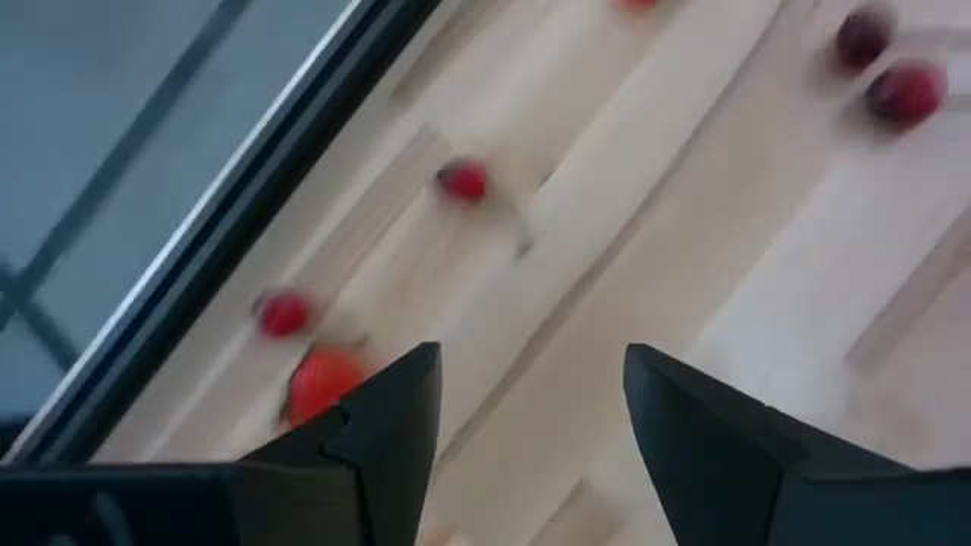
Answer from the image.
**Question:** Should the hand be moved left or right to match up with the cherry at (284, 308)?
**Answer:** Left.

**Question:** What is the depth value of the cherry at (284, 308)?
**Answer:** 21.6 centimeters.

**Question:** Lateral shift needed to align the end effector with the small red berry at (905, 96)?
**Answer:** Right by 13.7 centimeters.

**Question:** For the small red berry at (905, 96), give the up-or-down offset from the gripper's boresight in the wrist image.
**Answer:** Up by 5.7 centimeters.

**Question:** How far should I advance the hand so its fingertips are level with the small red berry at (905, 96)?
**Answer:** 8.9 centimeters.

